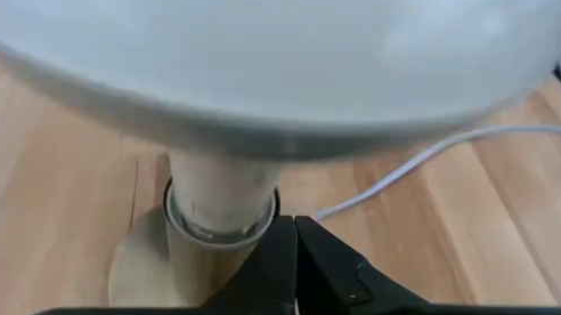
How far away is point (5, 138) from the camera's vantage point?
22.1 cm

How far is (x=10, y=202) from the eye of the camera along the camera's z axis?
19.4 cm

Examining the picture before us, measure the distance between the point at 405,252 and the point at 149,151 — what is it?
0.168 metres

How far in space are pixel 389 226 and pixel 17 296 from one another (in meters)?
0.200

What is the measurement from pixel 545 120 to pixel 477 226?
15.5 centimetres

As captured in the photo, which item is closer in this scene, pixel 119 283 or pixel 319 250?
pixel 319 250

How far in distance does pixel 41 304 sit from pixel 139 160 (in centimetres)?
9.5

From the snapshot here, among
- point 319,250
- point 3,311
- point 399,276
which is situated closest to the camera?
point 319,250

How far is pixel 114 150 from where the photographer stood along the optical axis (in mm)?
229

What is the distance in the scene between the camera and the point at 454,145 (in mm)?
284

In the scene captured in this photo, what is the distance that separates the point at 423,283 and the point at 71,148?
8.80 inches

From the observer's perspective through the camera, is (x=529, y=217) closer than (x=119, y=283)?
No

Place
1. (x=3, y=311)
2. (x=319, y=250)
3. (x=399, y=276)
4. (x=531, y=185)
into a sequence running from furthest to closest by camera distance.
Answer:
1. (x=531, y=185)
2. (x=399, y=276)
3. (x=3, y=311)
4. (x=319, y=250)

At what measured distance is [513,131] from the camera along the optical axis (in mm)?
307

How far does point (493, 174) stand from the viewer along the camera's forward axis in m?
0.271

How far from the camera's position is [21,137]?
0.224 meters

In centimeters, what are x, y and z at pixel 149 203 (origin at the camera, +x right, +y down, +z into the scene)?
(-7.5, 2.7, 20.8)

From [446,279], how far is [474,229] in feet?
0.148

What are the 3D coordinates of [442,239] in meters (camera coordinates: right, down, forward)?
(0.099, 0.050, 0.226)

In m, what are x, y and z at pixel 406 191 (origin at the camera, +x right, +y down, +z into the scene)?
(0.083, 0.022, 0.247)

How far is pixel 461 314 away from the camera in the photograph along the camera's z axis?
3.6 centimetres

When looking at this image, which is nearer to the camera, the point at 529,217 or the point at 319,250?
the point at 319,250

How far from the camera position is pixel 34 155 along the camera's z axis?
21.7cm
